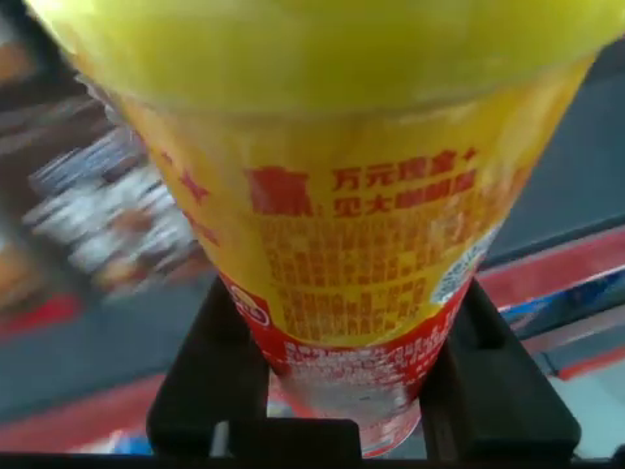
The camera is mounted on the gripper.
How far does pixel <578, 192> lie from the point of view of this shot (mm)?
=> Somewhere near 353 mm.
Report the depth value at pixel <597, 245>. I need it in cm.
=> Somewhere near 33 cm.
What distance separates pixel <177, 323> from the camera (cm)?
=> Looks like 30 cm.
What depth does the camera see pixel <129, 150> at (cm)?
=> 22 cm from the camera.
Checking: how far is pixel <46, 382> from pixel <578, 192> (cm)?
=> roughly 43 cm
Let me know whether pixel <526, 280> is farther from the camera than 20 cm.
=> yes
